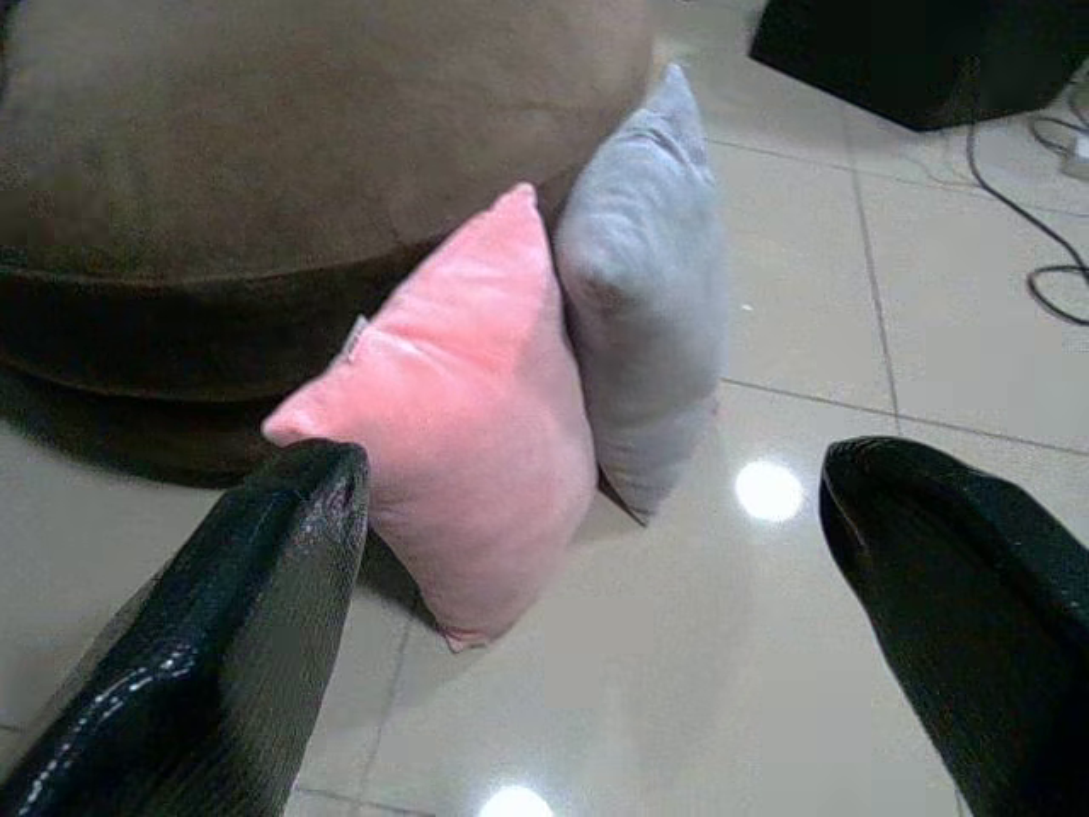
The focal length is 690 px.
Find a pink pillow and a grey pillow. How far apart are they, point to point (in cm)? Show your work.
Pink pillow: pixel (460, 392), depth ≈ 48.7 cm
Grey pillow: pixel (640, 268), depth ≈ 51.8 cm
Gap in the image plane ≈ 16.2 cm
Depth gap = 51.8 - 48.7 = 3.1 cm
Total distance = √(gap in the image plane² + depth gap²) = √(16.2² + 3.1²) = 16.5 cm
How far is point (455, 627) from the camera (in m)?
0.66
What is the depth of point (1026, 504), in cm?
7.2
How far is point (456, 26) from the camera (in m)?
0.59
